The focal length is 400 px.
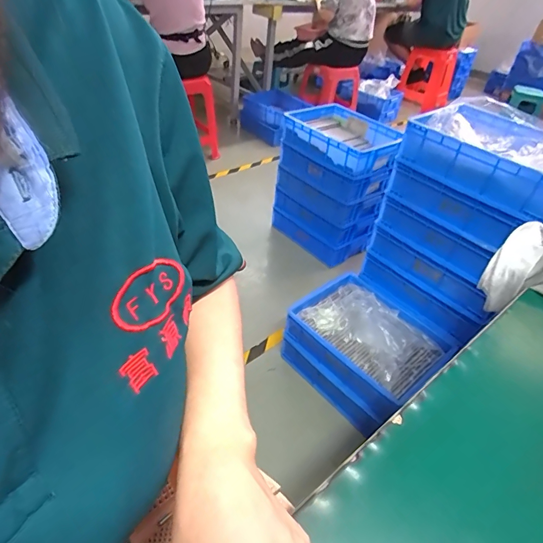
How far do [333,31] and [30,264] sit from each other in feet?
7.87

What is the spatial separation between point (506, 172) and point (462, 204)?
12.2cm

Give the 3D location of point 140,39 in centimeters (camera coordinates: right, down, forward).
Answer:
(-7.1, -12.6, 21.7)

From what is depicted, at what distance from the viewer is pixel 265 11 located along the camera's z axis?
2.08m

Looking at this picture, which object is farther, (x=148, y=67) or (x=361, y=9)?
(x=361, y=9)

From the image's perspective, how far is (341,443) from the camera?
3.588 feet

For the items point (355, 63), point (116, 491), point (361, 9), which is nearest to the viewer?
point (116, 491)

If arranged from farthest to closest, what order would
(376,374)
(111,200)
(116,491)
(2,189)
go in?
(376,374) > (116,491) > (111,200) > (2,189)

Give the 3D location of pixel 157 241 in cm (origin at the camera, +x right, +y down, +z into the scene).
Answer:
(-5.9, -1.5, 20.6)

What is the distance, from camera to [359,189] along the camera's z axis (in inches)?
54.52

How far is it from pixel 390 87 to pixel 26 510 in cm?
285.9

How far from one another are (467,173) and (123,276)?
2.990ft

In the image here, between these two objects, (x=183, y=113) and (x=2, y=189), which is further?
(x=183, y=113)

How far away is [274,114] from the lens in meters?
2.30

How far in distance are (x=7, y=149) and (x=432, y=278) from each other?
1.08 m

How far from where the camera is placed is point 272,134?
232.4 cm

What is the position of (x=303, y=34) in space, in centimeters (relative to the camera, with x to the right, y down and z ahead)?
(18.0, -133.6, 225.6)

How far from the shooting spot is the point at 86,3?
0.19 m

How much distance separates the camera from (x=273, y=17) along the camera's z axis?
2.09 m

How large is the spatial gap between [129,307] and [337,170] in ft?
4.18

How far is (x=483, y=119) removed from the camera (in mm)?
1056

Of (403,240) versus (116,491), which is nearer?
(116,491)

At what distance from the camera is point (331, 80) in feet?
7.48
